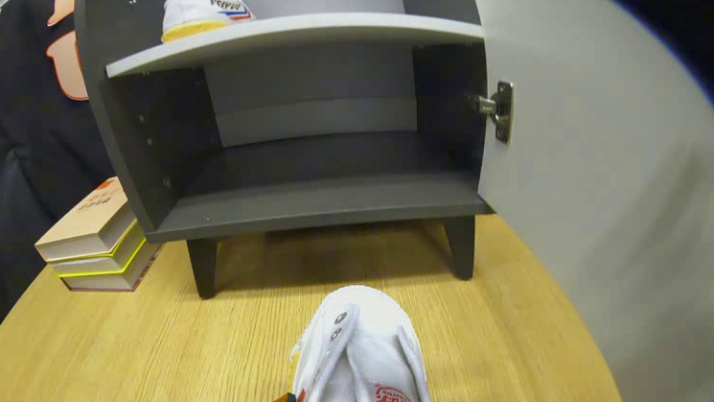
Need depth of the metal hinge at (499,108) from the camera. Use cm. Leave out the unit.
23.3
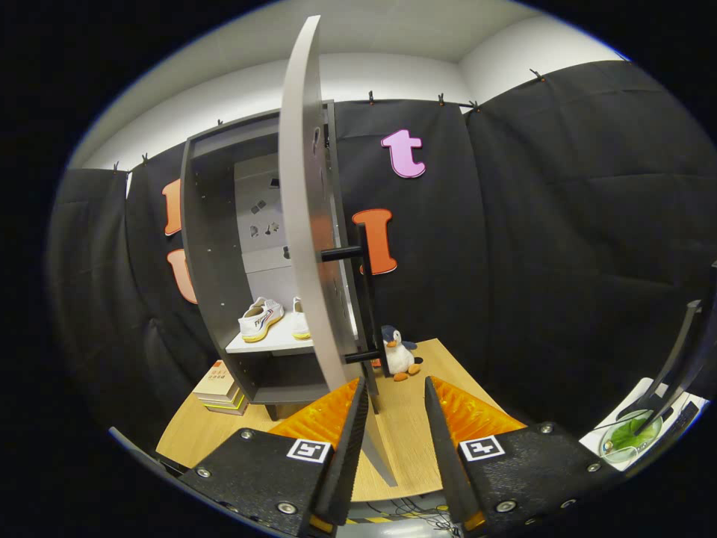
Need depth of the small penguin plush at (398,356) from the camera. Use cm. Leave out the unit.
76.1
